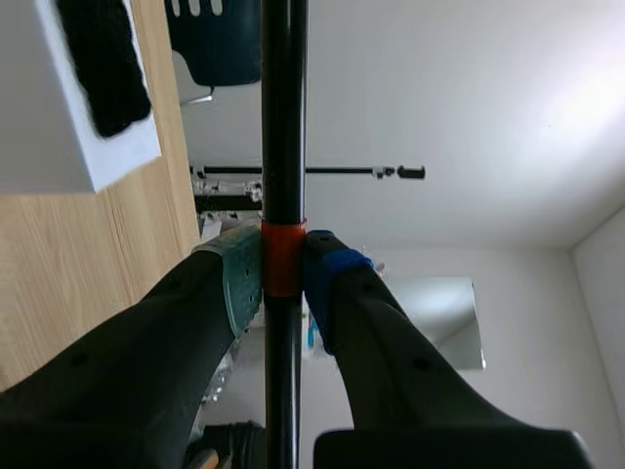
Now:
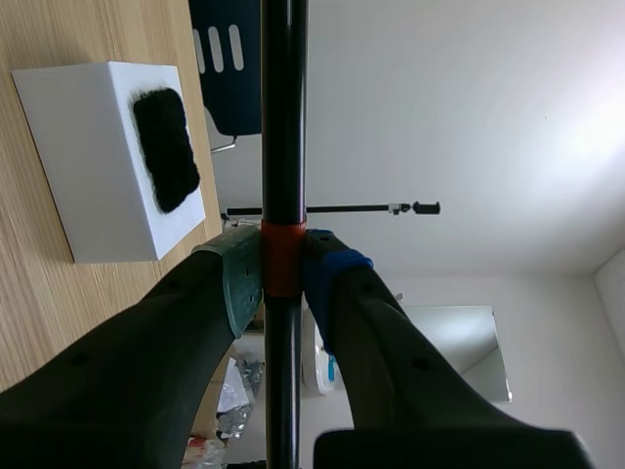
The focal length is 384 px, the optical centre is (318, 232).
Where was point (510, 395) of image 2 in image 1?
[484, 363]
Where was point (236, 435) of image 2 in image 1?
[214, 398]
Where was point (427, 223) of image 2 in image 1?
[411, 188]
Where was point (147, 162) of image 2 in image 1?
[79, 73]
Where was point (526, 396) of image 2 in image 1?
[499, 365]
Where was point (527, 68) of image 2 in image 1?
[523, 31]
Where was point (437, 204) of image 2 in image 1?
[422, 169]
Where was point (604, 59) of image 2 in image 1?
[603, 24]
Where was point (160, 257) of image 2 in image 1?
[98, 189]
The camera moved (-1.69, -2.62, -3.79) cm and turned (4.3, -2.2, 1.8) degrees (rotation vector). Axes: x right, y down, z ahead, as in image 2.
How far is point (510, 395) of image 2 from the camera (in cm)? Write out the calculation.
In image 1: (484, 363)
Lens distortion: small
With the camera's turn undone = (484, 363) rotated by (-4.3, 2.2, -1.8) degrees = (512, 393)
Disparity in x = 512 - 510 = 2 px, too small to triangulate
Estimated depth ~ 223.5 cm
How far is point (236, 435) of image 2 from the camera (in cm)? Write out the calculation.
In image 1: (214, 398)
Lens distortion: small
With the camera's turn undone = (214, 398) rotated by (-4.3, 2.2, -1.8) degrees = (232, 435)
Disparity in x = 232 - 236 = -4 px, too small to triangulate
Estimated depth ~ 204.9 cm
